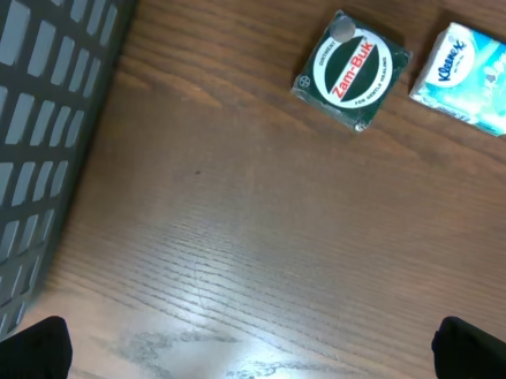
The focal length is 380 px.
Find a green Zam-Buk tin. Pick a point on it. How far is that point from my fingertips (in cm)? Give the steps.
Where the fingertips would meet: pixel (244, 340), depth ≈ 9.5 cm
Green Zam-Buk tin: pixel (356, 63), depth ≈ 26.3 cm
Ahead = object depth − fingertip depth = 26.3 − 9.5 = 16.8 cm
Right of the fingertips ≈ 7.7 cm
Down from the fingertips ≈ -13.6 cm
Total distance = √(ahead² + right² + down²) = √(16.8² + 7.7² + (-13.6)²) = 22.9 cm
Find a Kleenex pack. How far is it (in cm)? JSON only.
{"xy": [480, 78], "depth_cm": 25.7}
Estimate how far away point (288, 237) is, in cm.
30.5
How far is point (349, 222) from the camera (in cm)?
30.1
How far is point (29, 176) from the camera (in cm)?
21.5
